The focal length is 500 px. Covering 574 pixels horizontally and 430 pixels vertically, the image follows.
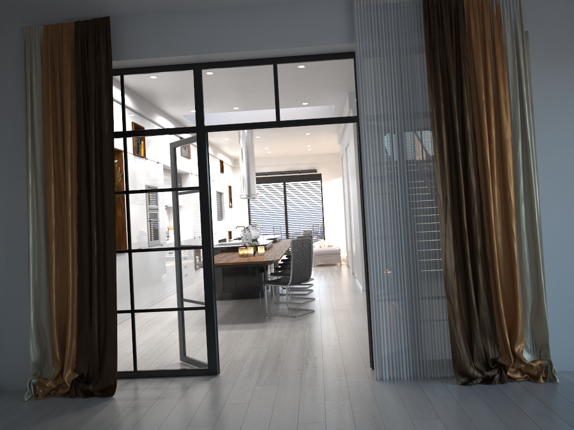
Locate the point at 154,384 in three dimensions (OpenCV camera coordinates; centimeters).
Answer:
(-109, 151, 409)

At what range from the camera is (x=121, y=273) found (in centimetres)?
433

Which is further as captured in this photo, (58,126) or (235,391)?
(58,126)

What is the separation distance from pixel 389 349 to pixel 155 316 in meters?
1.99

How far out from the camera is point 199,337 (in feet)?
14.0

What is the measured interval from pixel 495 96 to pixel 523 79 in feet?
0.77

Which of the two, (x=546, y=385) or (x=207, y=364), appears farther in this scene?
(x=207, y=364)

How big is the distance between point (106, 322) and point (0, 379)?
44.8 inches

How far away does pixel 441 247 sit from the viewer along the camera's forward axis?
12.3ft

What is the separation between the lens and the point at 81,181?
13.3ft

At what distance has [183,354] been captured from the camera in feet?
14.0

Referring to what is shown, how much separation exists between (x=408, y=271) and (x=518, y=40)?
2006mm

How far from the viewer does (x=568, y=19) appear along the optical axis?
395 centimetres

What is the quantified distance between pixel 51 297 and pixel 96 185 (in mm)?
962

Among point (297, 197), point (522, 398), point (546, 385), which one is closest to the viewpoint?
point (522, 398)

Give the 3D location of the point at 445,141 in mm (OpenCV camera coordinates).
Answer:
(1219, -463, 3827)

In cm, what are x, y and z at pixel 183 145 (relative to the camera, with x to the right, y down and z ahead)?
(-90, -49, 432)

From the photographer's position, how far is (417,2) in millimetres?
3979

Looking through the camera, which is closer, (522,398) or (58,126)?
(522,398)

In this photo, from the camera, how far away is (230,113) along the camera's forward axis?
431 centimetres

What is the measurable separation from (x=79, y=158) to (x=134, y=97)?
2.41 ft

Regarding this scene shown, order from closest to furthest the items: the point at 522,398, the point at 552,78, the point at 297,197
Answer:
the point at 522,398 < the point at 552,78 < the point at 297,197

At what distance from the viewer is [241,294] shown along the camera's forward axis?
322 inches
